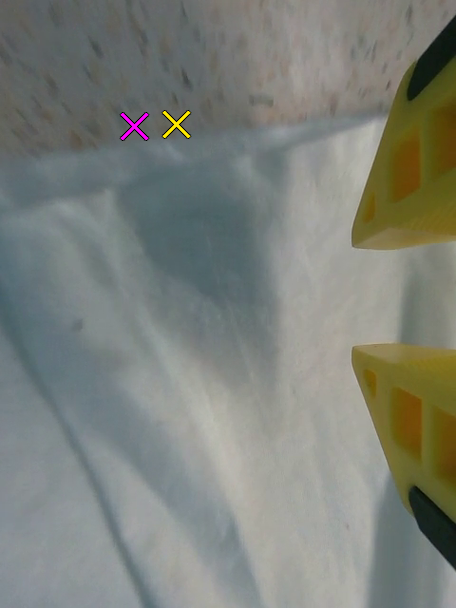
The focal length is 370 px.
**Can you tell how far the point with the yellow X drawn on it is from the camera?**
4.3 inches

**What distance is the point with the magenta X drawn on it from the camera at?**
4.2 inches

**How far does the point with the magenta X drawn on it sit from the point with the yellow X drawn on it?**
0.5 inches

